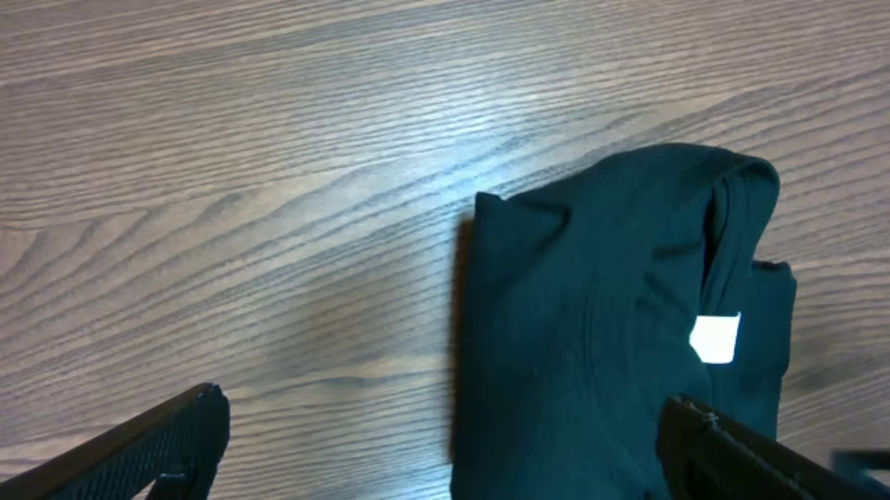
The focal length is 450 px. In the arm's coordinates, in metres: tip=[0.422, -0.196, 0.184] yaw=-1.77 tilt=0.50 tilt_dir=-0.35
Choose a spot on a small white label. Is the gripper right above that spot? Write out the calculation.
Small white label: pixel (715, 331)
Spot straight below the gripper: (419, 316)
Error right in the picture ~ 0.162 m
Error up in the picture ~ -0.003 m
Picture right, in the arm's axes = (cos(yaw), sin(yaw)) = (cos(-1.77), sin(-1.77)) = (-0.198, -0.980)
Picture up, in the arm's axes = (-sin(yaw), cos(yaw)) = (0.980, -0.198)
Move = error right * picture right + error up * picture up = 0.162 * (-0.198, -0.980) + (-0.003) * (0.980, -0.198) = (-0.035, -0.158) m
Goal = tip + move = (0.422, -0.196) + (-0.035, -0.158) = (0.387, -0.354) m
Distance to move = sqrt((-0.035)**2 + (-0.158)**2) = 0.162 m
Lined up (within 0.02 m)? 0.162 >= 0.02, so no
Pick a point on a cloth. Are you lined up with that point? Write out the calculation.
Cloth: pixel (613, 252)
Spot straight below the gripper: (419, 316)
Error right in the picture ~ 0.091 m
Error up in the picture ~ 0.039 m
Picture right, in the arm's axes = (cos(yaw), sin(yaw)) = (cos(-1.77), sin(-1.77)) = (-0.198, -0.980)
Picture up, in the arm's axes = (-sin(yaw), cos(yaw)) = (0.980, -0.198)
Move = error right * picture right + error up * picture up = 0.091 * (-0.198, -0.980) + 0.039 * (0.980, -0.198) = (0.020, -0.097) m
Goal = tip + move = (0.422, -0.196) + (0.020, -0.097) = (0.442, -0.293) m
Distance to move = sqrt(0.020**2 + (-0.097)**2) = 0.099 m
Lined up (within 0.02 m)? 0.099 >= 0.02, so no
